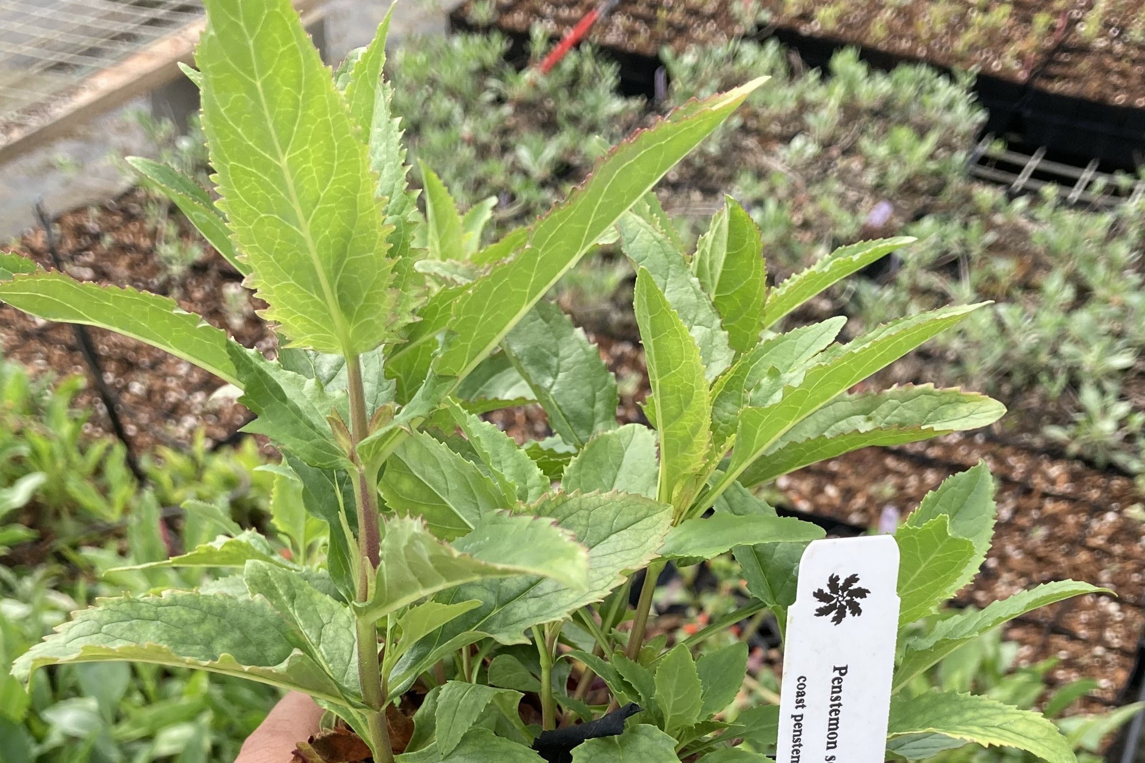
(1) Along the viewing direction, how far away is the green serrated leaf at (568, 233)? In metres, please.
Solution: about 0.292 m
